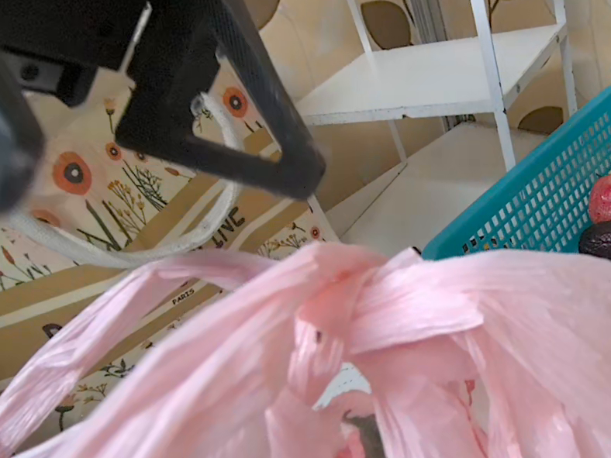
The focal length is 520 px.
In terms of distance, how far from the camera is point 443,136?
0.867 meters

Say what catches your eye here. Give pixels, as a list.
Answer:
- knot [347, 301]

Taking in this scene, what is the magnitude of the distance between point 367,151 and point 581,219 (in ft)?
1.313

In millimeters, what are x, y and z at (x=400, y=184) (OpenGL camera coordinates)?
(142, 62, -785)

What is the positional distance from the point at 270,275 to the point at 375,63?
657 millimetres

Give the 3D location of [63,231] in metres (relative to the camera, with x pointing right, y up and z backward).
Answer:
(-0.164, -0.006, -0.456)

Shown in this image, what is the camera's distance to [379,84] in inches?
24.52

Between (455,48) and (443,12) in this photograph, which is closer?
(455,48)

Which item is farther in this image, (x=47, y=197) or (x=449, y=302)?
(x=47, y=197)

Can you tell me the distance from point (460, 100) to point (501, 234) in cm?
12.9

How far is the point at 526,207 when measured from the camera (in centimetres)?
45.8

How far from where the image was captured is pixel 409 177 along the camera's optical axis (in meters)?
0.792

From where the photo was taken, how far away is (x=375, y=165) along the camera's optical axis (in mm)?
842

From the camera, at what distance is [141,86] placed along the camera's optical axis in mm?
216

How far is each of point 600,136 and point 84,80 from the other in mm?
480

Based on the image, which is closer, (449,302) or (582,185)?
(449,302)

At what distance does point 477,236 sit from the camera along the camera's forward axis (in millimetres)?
432

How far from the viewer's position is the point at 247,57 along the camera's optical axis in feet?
0.640
